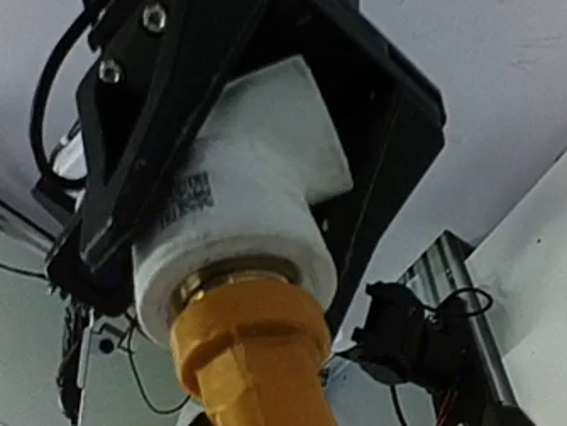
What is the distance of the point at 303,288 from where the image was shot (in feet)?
0.345

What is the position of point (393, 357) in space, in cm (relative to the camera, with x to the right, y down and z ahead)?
(10.2, 13.9, 53.8)

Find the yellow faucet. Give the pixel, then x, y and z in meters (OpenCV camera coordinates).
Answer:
[259, 374], at (-0.004, 0.024, 0.084)

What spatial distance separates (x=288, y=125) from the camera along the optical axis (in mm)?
122

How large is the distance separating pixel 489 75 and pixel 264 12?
1.760 feet

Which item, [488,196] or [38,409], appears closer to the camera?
[488,196]

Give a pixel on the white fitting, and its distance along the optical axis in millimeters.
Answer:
[249,220], 98 millimeters

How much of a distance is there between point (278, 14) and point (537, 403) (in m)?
0.482

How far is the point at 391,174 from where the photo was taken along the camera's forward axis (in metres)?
0.143

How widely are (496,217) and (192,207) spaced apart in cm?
67.5

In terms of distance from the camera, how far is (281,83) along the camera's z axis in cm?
12.6

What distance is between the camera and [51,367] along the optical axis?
1.470m

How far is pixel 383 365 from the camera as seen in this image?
54.2cm

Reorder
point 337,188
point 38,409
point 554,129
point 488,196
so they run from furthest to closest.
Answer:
point 38,409
point 488,196
point 554,129
point 337,188

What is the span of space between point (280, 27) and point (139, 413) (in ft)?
5.160

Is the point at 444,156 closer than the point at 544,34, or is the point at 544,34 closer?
the point at 544,34

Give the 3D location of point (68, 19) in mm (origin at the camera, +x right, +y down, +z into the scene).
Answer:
(-248, -211, 605)

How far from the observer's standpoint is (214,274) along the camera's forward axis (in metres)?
0.098

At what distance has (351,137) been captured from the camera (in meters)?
0.151
